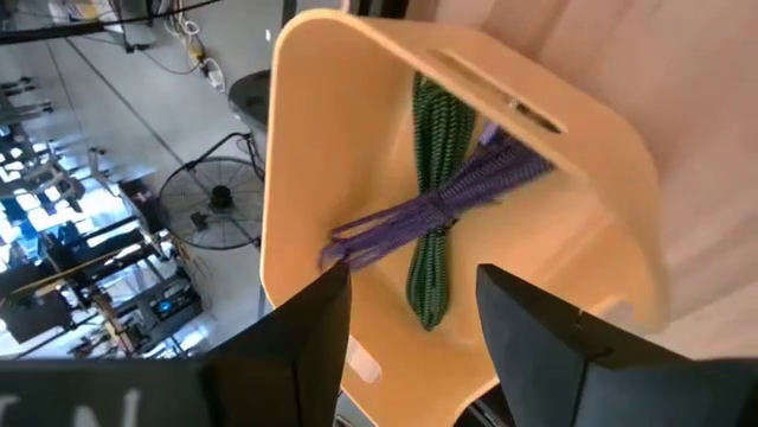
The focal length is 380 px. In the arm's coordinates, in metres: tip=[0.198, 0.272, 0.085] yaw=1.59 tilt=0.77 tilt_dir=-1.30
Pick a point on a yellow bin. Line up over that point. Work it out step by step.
Yellow bin: at (566, 231)
Where the gripper would land: (557, 177)
Error right in the picture: about 0.010 m
Error up in the picture: about -0.025 m
Picture right, in the arm's axes = (cos(yaw), sin(yaw)) = (cos(1.59), sin(1.59)) = (-0.019, 1.000)
Picture up, in the arm's axes = (-sin(yaw), cos(yaw)) = (-1.000, -0.019)
Move = error right * picture right + error up * picture up = 0.010 * (-0.019, 1.000) + (-0.025) * (-1.000, -0.019) = (0.025, 0.010) m
New position = tip + move = (0.198, 0.272) + (0.025, 0.010) = (0.223, 0.282) m
Length of the move = sqrt(0.025^2 + 0.010^2) = 0.027 m
Lined up to begin with (within 0.02 m)? 0.027 >= 0.02, so no
